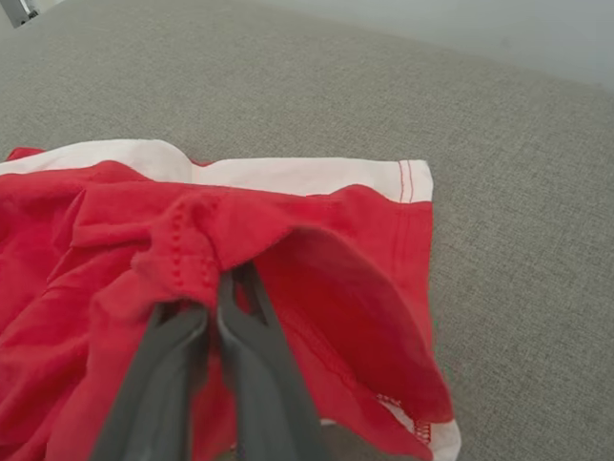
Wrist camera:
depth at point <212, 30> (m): 0.40
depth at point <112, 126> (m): 0.32
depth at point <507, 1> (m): 0.45
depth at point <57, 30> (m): 0.43
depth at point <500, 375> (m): 0.21
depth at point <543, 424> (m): 0.20
